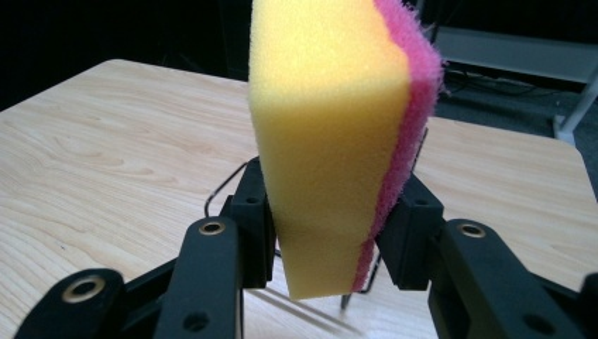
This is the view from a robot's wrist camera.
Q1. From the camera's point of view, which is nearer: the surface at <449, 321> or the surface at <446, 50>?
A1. It's the surface at <449, 321>.

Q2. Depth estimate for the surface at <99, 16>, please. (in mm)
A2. Estimated at 1073 millimetres.

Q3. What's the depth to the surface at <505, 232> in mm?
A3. 283 millimetres, roughly.

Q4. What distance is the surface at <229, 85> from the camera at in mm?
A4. Close to 525 millimetres.

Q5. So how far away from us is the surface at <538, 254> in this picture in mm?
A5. Looks like 265 millimetres.

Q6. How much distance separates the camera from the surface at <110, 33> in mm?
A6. Roughly 1133 millimetres from the viewpoint.

